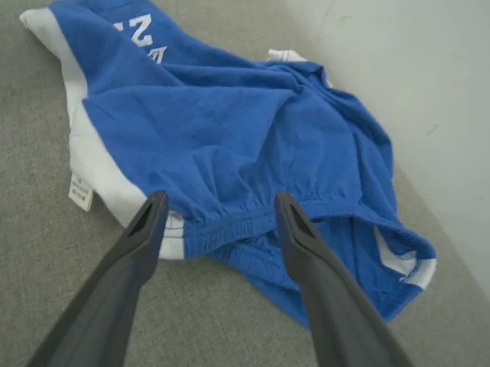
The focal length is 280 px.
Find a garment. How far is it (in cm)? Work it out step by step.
Pixel: (203, 124)
Edges: (63, 76), (434, 253)
Apparent span = sqrt((434 - 63)**2 + (253 - 76)**2) = 411 px
Actual span ~ 30.2 cm
Depth = focal length * actual span / apparent span = 280 * 30.2 / 411 = 20.6 cm
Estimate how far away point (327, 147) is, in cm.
22.5
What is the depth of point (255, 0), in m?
0.373
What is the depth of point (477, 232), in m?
0.352
